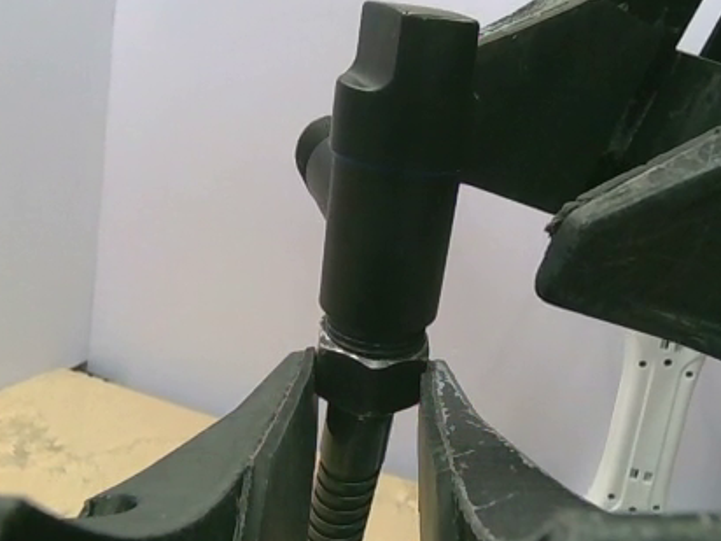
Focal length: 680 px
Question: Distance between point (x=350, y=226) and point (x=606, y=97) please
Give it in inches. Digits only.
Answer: 3.0

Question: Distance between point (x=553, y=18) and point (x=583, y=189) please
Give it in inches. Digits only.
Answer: 1.8

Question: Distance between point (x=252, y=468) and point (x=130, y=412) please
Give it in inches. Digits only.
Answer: 36.6

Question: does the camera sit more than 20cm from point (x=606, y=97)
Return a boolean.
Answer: false

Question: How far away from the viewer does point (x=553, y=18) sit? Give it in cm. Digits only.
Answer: 14.0

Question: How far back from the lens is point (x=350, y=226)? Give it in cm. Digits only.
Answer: 12.1

